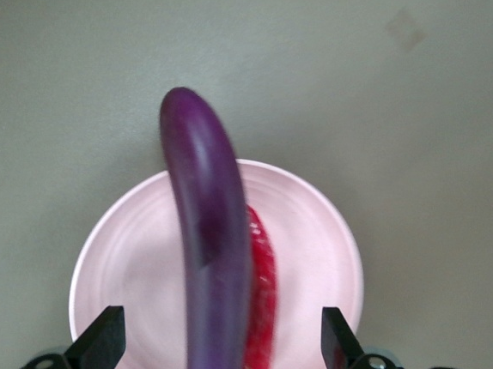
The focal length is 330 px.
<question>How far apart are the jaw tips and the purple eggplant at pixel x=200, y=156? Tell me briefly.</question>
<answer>My estimate: 8.1 cm.</answer>
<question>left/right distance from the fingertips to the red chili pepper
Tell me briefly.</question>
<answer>About 1.9 cm to the right, I think.</answer>
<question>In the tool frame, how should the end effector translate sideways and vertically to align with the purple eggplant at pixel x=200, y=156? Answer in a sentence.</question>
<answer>Go 1.4 cm to the left and 7.8 cm up.</answer>
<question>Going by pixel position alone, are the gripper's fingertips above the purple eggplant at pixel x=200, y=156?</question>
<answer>No.</answer>
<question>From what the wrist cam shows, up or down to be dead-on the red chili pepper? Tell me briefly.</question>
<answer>Should be down.</answer>
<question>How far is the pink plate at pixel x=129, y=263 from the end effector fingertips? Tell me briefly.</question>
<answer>Roughly 10.1 cm.</answer>
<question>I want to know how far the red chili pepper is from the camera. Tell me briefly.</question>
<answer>23.0 cm from the camera.</answer>
